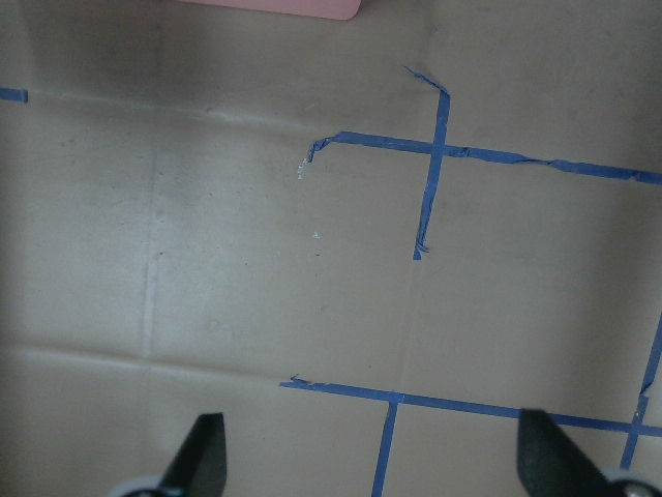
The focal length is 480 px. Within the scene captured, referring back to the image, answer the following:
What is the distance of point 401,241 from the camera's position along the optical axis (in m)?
0.446

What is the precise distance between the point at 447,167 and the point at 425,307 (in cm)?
13.1

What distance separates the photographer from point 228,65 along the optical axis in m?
0.422

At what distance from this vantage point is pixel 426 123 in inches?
16.78

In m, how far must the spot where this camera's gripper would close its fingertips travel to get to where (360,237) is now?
0.294

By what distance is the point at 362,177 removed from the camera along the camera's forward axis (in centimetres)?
43.6

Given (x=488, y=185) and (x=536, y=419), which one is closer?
(x=536, y=419)

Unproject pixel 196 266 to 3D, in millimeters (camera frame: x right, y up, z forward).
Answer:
(-130, -17, 455)

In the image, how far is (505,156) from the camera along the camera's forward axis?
1.409 ft

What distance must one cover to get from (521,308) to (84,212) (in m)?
0.420

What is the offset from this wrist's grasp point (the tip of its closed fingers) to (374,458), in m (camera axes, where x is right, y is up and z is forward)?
(0.030, -0.154, 0.326)

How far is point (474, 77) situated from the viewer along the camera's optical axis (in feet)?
1.372

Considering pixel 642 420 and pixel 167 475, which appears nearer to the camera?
pixel 167 475

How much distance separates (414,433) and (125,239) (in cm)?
33.8

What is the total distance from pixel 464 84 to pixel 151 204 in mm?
302

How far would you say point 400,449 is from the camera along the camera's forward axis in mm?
484

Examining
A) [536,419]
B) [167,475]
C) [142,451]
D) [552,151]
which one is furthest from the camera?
[142,451]

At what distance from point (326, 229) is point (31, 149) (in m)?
0.280

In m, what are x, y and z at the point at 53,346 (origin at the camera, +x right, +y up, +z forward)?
(-0.276, -0.097, 0.474)

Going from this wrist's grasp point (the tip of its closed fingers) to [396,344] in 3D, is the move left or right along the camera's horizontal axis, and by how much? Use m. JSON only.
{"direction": "right", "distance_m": 0.049}

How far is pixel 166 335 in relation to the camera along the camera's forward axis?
0.469 meters

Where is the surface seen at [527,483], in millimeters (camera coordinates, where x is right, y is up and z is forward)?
(56, -68, 139)

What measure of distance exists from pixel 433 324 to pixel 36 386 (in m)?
0.401

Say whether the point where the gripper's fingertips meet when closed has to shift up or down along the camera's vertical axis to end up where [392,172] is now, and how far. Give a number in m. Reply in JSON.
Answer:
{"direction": "up", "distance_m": 0.126}

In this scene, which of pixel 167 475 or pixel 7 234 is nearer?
pixel 167 475

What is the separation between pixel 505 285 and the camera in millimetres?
450

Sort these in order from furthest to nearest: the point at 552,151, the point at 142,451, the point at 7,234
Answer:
the point at 142,451 > the point at 7,234 > the point at 552,151
